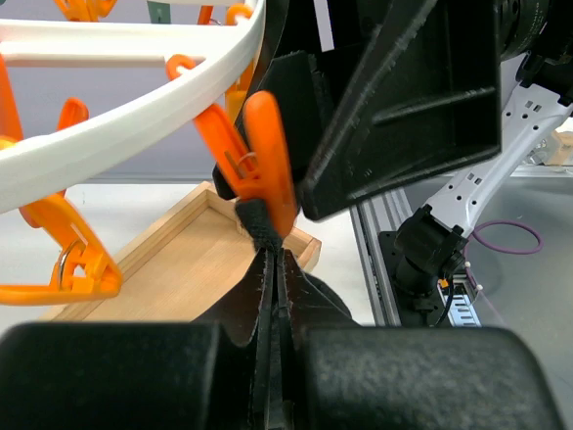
In this picture, how far from the camera is the surface at (461, 401)? Answer in centimetres.

About 3.0 cm from the camera.

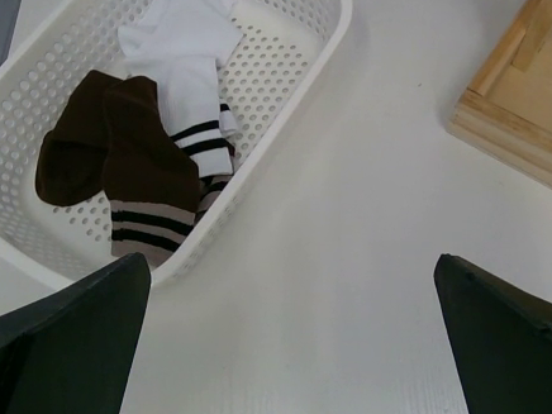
In this picture, how far from the camera is the surface at (271, 4)? Answer in centimetres.

About 50.5 cm from the camera.

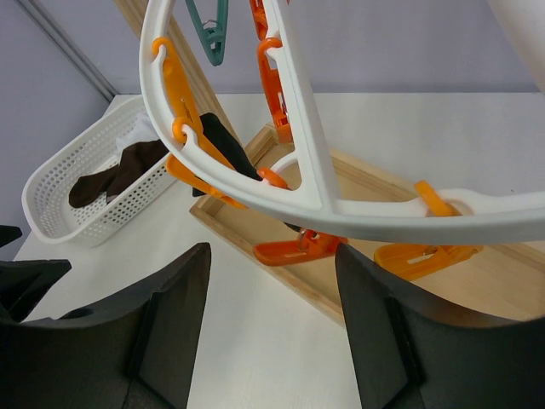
In this picture, how far from the camera is the surface at (78, 89)? Answer in centimetres.

About 86.3 cm from the camera.

